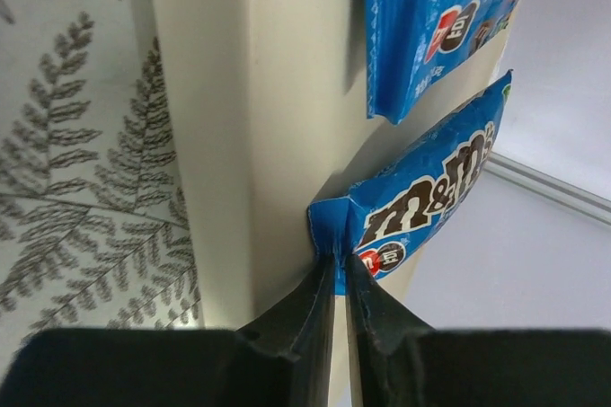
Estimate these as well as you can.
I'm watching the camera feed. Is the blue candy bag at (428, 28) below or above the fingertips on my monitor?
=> above
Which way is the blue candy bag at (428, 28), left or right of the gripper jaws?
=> right
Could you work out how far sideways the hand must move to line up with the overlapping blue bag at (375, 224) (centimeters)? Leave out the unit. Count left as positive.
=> -1.3
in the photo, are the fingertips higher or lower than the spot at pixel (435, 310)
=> higher
